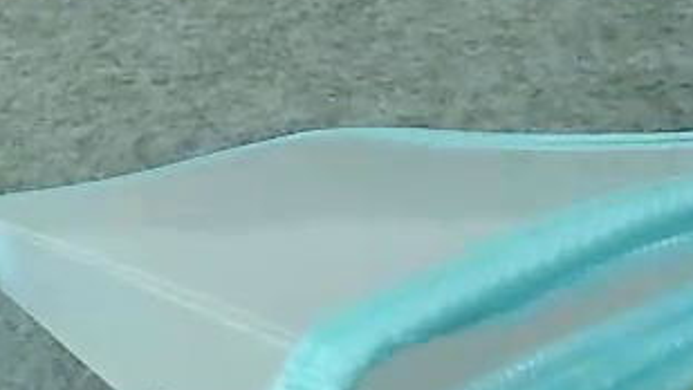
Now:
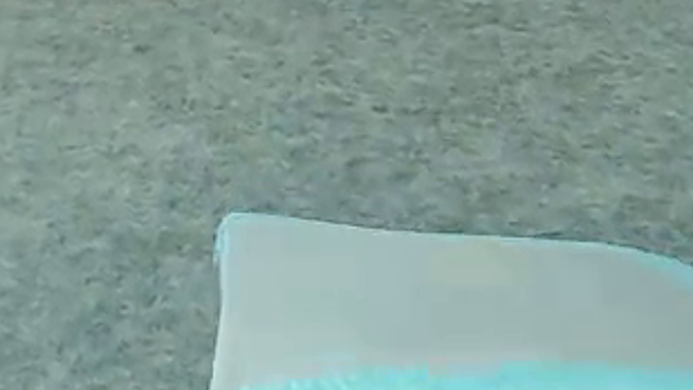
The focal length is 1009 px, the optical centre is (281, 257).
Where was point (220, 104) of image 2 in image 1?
[3, 108]
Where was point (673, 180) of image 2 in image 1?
[443, 94]
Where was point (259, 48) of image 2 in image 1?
[34, 43]
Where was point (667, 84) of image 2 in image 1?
[428, 2]
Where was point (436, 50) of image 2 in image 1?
[207, 12]
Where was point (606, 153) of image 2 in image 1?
[378, 81]
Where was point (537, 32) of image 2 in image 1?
out of view
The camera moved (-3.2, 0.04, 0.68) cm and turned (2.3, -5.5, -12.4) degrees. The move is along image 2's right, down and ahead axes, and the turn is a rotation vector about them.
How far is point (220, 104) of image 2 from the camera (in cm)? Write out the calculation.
Same point in image 1: (3, 108)
Lens distortion: small
Without the rotation = (3, 108) rotated by (-2.3, 5.5, 12.4) degrees = (138, 107)
Disparity in x = 138 - 220 = -82 px
Pixels from centre = 138 - 281 = -143 px
Depth = (focal length · move right - pixels from centre · move ahead) / disparity = (1009 · (-3.2) - (-143) · 0.68) / (-82) = (-3228.8 - (-97.24)) / (-82) = -3131.56 / (-82) = 38.2 cm
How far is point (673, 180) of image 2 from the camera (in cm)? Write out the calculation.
Same point in image 1: (443, 94)
Lens distortion: small
Without the rotation = (443, 94) rotated by (-2.3, 5.5, 12.4) degrees = (570, 182)
Disparity in x = 570 - 673 = -103 px
Pixels from centre = 570 - 281 = 289 px
Depth = (focal length · move right - pixels from centre · move ahead) / disparity = (1009 · (-3.2) - 289 · 0.68) / (-103) = (-3228.8 - 196.52) / (-103) = -3425.32 / (-103) = 33.3 cm
